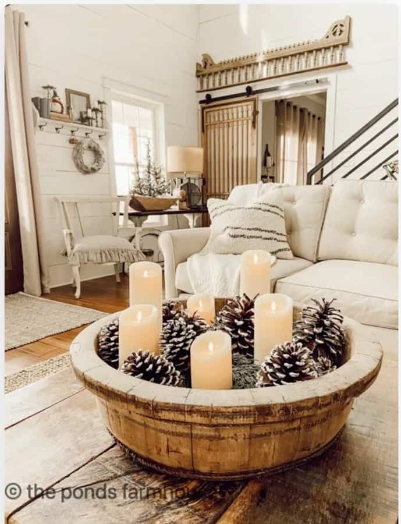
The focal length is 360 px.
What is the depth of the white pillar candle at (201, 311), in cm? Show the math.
Opposite edges: (208, 295), (208, 324)
Real size ≈ 6.9 cm
Size in the image = 324 - 295 = 29 px
Distance from the camera = focal length · real size / size in the image = 360 · 6.9 / 29 = 85.7 cm
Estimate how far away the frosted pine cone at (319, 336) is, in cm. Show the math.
Opposite edges: (332, 299), (332, 364)
Real size ≈ 12.9 cm
Size in the image = 364 - 299 = 65 px
Distance from the camera = focal length · real size / size in the image = 360 · 12.9 / 65 = 71.4 cm
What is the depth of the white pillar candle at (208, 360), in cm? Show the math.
Opposite edges: (211, 330), (211, 390)
Real size ≈ 9.3 cm
Size in the image = 390 - 330 = 60 px
Distance from the camera = focal length · real size / size in the image = 360 · 9.3 / 60 = 55.8 cm
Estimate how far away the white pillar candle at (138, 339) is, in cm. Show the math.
Opposite edges: (121, 312), (121, 368)
Real size ≈ 9.7 cm
Size in the image = 368 - 312 = 56 px
Distance from the camera = focal length · real size / size in the image = 360 · 9.7 / 56 = 62.4 cm
